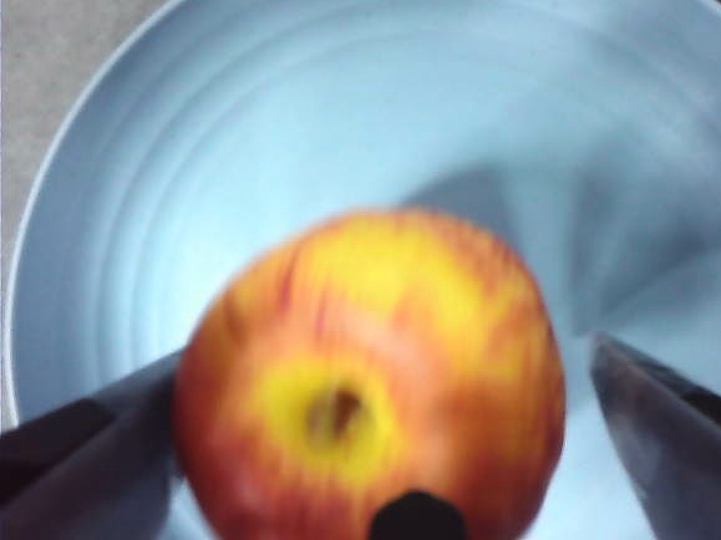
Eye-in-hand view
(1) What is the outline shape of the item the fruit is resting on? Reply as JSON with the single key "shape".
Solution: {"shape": "round"}
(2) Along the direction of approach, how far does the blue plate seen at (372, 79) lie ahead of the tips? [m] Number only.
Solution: 0.033
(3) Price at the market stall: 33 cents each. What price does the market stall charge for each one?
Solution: The stall charges 33 cents each.
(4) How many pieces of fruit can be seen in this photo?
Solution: There is one piece of fruit.
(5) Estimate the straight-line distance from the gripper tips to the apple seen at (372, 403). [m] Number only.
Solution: 0.052
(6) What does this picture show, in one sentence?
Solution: A red and yellow apple sits on a light blue plate, with the dark parts of a gripper around it.
